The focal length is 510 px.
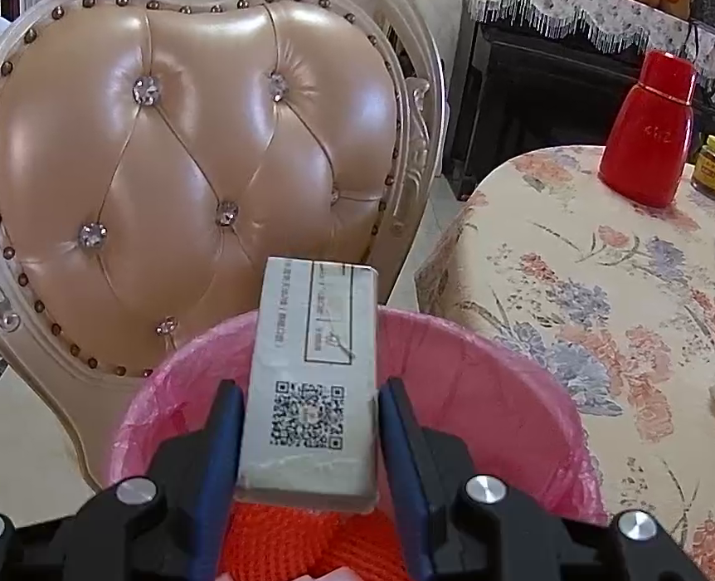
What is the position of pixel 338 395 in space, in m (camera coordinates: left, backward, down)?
(0.004, -0.120, 0.025)

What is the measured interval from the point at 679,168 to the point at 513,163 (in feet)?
0.904

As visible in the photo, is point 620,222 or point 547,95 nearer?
point 620,222

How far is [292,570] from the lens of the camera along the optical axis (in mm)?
300

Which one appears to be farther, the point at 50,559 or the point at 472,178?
the point at 472,178

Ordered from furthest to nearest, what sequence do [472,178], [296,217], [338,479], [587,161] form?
1. [472,178]
2. [587,161]
3. [296,217]
4. [338,479]

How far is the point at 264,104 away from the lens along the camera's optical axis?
43.1 centimetres

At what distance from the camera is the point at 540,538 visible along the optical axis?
0.069 m

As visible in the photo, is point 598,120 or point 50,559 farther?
point 598,120

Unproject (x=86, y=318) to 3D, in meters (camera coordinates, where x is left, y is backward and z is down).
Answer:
(0.244, -0.417, 0.027)

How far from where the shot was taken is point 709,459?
0.296 metres

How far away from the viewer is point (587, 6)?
6.832 feet

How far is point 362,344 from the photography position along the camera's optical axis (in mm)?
130

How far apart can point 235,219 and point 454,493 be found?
0.405 meters

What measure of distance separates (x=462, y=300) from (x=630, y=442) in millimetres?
188

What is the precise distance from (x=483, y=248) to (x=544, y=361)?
0.162m

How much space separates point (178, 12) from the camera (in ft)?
1.277

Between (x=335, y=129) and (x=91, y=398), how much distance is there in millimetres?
365

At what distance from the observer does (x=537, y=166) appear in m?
0.739

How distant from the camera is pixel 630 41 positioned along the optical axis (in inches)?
85.29

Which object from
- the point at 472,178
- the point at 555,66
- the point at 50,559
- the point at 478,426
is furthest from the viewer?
the point at 472,178

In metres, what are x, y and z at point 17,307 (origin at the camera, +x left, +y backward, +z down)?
(0.293, -0.373, 0.018)

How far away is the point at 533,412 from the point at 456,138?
246.7 cm
